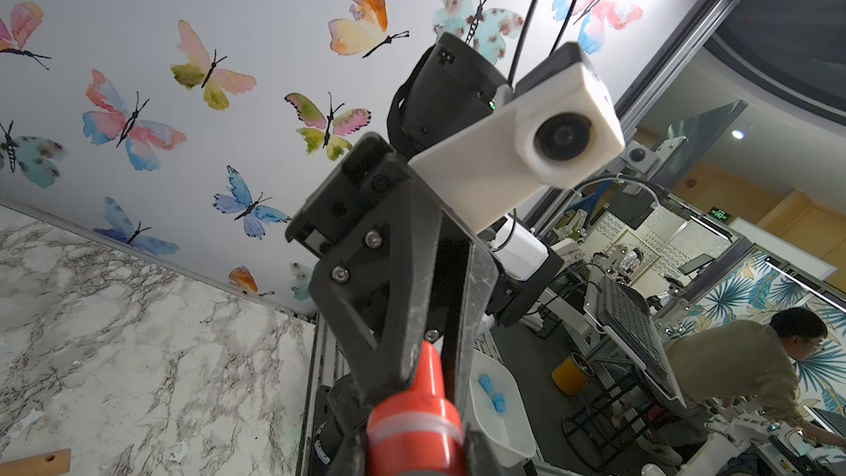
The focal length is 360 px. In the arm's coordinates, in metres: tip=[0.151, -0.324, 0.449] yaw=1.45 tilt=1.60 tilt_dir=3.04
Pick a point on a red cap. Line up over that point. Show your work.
Red cap: at (415, 427)
Going straight down, the gripper lands at: (408, 446)
Error right in the picture: about -0.005 m
Error up in the picture: about -0.006 m (as if seen from straight overhead; perspective puts the point's pixel above the landing spot)
Picture right, in the arm's axes = (cos(yaw), sin(yaw)) = (cos(1.45), sin(1.45)) = (0.121, 0.993)
Picture up, in the arm's axes = (-sin(yaw), cos(yaw)) = (-0.993, 0.121)
Move = error right * picture right + error up * picture up = -0.005 * (0.121, 0.993) + (-0.006) * (-0.993, 0.121) = (0.005, -0.006) m
New position = tip + move = (0.151, -0.324) + (0.005, -0.006) = (0.156, -0.330) m
Distance to move = sqrt(0.005^2 + (-0.006)^2) = 0.008 m
Lined up before moving (within 0.02 m)? 0.008 < 0.02, so yes
